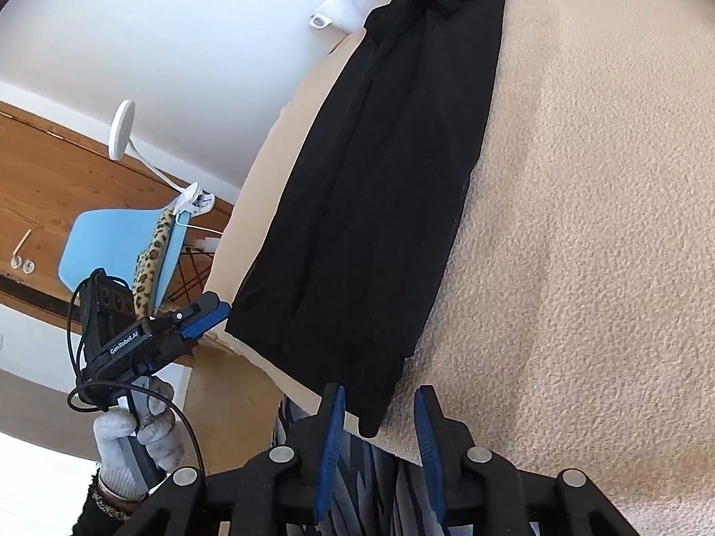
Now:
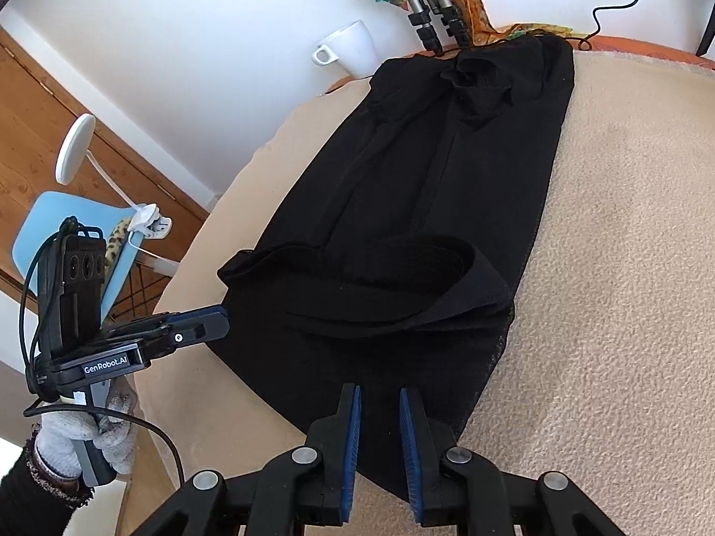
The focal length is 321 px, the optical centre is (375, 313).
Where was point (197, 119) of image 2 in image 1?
[214, 118]
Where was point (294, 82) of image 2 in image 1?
[297, 57]
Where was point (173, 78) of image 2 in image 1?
[182, 86]
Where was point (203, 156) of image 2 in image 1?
[226, 154]
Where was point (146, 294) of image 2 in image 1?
[200, 278]
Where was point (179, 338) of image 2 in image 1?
moved
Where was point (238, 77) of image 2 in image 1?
[245, 67]
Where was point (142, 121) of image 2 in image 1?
[159, 138]
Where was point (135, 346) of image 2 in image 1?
moved
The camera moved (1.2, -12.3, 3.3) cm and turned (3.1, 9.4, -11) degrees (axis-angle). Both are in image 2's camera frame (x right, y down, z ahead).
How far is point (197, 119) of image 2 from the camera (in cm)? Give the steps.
Same point in image 1: (214, 118)
Lens distortion: too large to triangulate
Estimated depth ≈ 84.2 cm
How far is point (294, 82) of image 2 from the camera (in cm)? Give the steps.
Same point in image 1: (297, 57)
Lens distortion: too large to triangulate
Estimated depth ≈ 56.2 cm
